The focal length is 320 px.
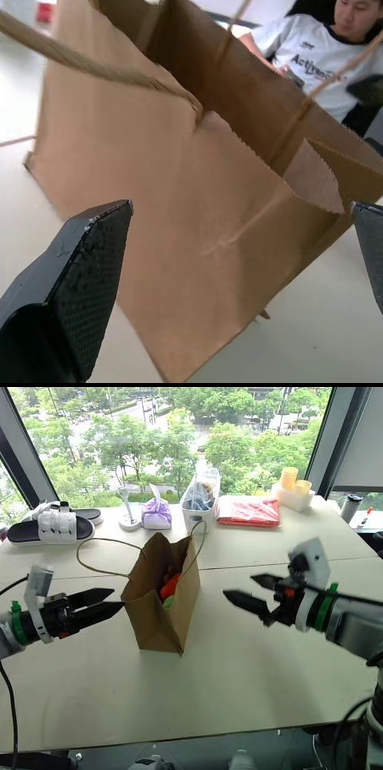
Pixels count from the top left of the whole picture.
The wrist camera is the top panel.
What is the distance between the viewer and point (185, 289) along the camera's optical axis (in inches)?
6.56

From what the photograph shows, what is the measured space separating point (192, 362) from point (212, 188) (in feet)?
0.36

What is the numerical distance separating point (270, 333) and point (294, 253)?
14.4 cm

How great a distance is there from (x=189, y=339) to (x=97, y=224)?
0.13 meters

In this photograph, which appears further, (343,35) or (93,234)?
(343,35)

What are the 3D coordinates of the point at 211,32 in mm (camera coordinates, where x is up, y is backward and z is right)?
(106, -209, 13)

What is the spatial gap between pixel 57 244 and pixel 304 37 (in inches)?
45.90

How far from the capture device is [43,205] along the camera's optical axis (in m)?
0.24

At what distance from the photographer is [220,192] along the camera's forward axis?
13.7 centimetres

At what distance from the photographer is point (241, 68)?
20.2 cm

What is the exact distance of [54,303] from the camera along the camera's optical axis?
0.06 m

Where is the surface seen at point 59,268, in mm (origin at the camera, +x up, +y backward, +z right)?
(-15, -62, -25)

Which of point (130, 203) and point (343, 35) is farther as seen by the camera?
point (343, 35)

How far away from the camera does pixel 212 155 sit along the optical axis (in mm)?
134

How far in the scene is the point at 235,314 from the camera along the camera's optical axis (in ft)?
0.49

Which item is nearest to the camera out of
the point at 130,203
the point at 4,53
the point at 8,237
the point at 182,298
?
the point at 130,203

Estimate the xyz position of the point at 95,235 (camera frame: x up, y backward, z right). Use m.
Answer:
(-0.010, -0.074, -0.022)

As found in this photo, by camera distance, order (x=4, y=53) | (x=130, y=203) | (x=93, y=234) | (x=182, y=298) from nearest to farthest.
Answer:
(x=93, y=234), (x=130, y=203), (x=182, y=298), (x=4, y=53)

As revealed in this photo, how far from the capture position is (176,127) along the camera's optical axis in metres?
0.14

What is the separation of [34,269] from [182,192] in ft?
0.30

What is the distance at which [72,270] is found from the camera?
0.206 ft

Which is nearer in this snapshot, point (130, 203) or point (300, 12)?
point (130, 203)
